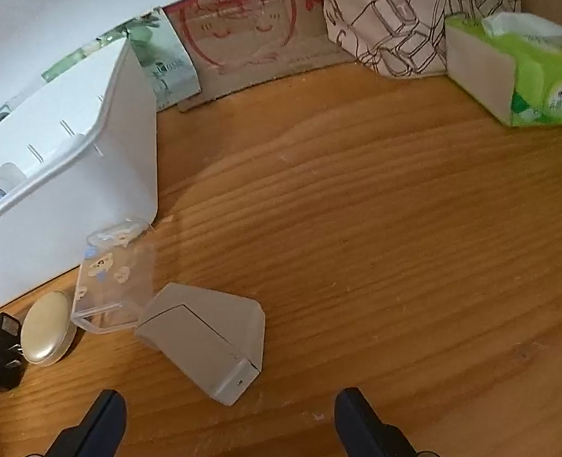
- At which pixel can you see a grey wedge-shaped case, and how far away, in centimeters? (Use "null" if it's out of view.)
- (x=211, y=339), 13.4 cm
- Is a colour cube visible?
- no
